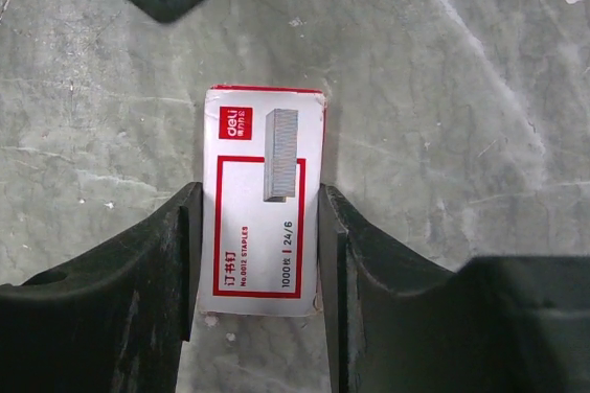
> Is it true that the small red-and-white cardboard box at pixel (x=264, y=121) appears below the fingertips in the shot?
No.
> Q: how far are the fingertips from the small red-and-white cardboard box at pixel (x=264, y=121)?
I'd put it at 1.0 inches.
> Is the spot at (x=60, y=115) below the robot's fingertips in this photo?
No.
